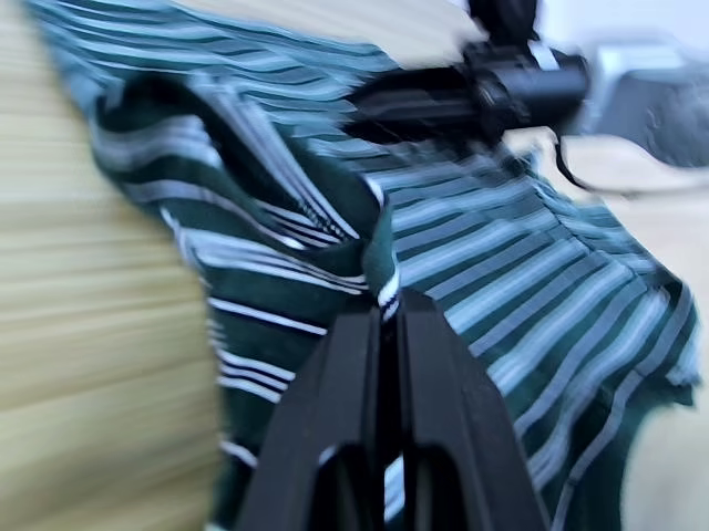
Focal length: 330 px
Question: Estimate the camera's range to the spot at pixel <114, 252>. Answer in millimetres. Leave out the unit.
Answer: 153

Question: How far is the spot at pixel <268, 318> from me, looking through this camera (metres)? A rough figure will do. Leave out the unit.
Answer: 0.14

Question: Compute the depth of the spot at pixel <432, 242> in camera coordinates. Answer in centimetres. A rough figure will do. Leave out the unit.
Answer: 21

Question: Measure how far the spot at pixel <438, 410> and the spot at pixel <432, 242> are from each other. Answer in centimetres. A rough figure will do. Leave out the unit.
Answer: 17

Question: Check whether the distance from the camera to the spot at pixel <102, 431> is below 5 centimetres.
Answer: no

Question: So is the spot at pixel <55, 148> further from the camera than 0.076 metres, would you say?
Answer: yes

